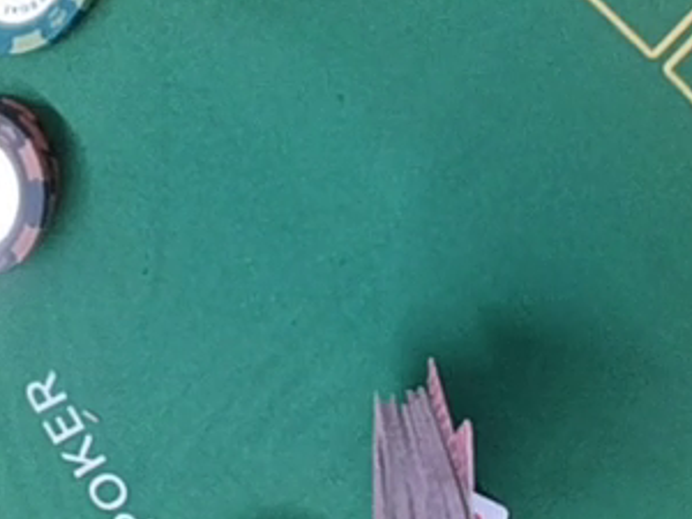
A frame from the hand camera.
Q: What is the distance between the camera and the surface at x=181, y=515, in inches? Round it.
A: 7
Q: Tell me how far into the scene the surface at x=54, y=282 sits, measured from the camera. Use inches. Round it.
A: 7
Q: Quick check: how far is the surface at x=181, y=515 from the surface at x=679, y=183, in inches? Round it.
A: 5
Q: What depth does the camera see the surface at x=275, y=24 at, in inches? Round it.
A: 6
